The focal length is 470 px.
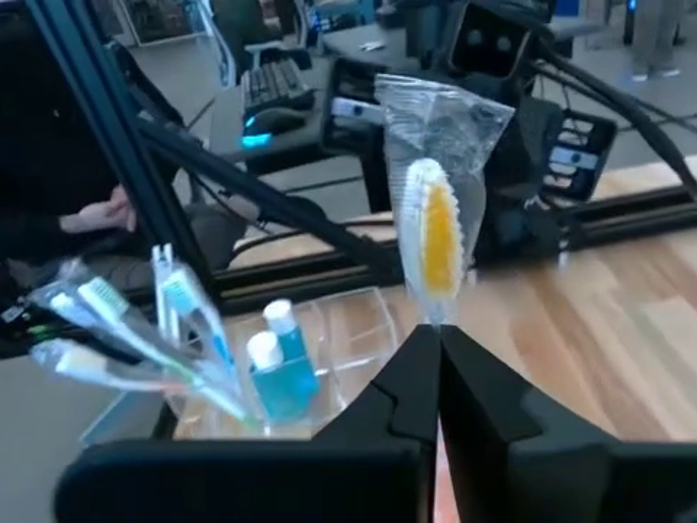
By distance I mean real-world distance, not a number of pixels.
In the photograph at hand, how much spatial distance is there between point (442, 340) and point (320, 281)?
1.542 feet

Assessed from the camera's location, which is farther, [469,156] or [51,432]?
[51,432]

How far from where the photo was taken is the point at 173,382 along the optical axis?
0.352 m

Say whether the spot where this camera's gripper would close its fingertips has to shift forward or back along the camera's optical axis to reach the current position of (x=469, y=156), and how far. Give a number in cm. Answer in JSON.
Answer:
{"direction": "forward", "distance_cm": 2.4}

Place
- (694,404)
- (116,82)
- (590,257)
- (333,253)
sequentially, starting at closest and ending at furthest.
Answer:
1. (694,404)
2. (116,82)
3. (590,257)
4. (333,253)

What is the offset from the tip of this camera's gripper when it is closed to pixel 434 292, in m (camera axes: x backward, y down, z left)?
(-0.005, -0.011, 0.000)

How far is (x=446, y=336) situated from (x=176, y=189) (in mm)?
451

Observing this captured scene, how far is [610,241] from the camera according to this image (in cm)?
52.4

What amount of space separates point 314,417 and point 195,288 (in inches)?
6.89

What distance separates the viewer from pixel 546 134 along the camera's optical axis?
27.8 cm

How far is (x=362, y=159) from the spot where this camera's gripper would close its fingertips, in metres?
0.205

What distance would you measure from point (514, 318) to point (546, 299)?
44 millimetres

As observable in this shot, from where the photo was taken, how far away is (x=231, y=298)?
574 mm

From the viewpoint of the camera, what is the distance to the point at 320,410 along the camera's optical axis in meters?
0.418

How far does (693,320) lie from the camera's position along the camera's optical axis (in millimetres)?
405

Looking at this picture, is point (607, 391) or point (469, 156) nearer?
point (469, 156)

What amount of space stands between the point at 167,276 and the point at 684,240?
0.531 m

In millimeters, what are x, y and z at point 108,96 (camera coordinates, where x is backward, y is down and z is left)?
(-427, -143, 206)

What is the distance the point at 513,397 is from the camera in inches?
2.68

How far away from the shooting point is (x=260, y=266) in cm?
61.4

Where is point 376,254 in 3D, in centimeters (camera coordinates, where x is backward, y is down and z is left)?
(-52.8, -0.7, -3.3)

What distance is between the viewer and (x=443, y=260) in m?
0.113

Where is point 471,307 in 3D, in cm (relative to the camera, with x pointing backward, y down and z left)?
(-48.9, 4.8, -13.0)

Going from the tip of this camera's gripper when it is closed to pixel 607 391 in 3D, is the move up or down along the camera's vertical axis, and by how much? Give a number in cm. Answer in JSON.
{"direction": "down", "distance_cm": 8.8}

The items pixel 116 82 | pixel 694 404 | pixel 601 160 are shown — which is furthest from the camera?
pixel 116 82

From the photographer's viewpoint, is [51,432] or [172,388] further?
[51,432]

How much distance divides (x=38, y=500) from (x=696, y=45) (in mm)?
5418
